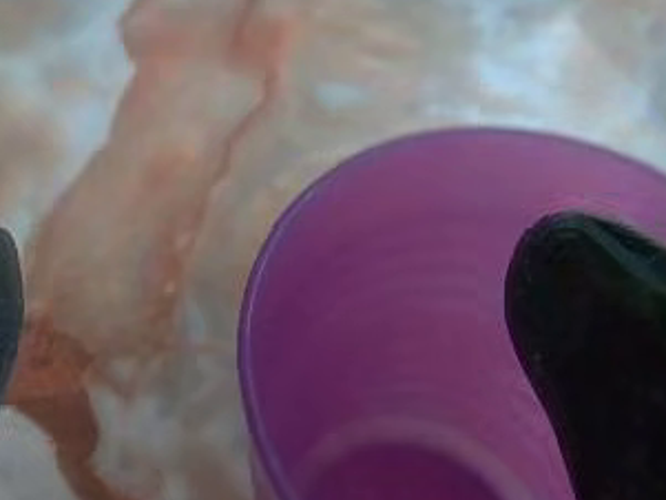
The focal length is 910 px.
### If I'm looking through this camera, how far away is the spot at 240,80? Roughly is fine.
25 cm

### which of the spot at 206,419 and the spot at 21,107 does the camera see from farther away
the spot at 21,107

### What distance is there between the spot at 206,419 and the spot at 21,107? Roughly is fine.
11 cm

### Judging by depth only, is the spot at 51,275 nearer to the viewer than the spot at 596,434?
no

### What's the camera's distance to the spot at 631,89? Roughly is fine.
27 cm

